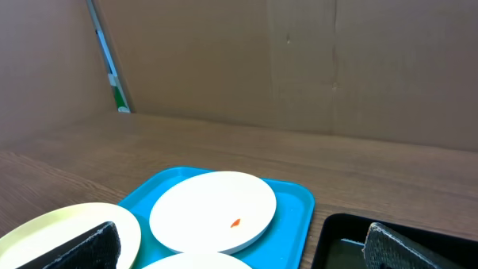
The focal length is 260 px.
[INFO] sideways offset of the tray at (272, 256) from fingertips: right by 3.7 centimetres
[INFO] forward distance from the gripper tips along the tool axis to the tray at (272, 256): 15.5 centimetres
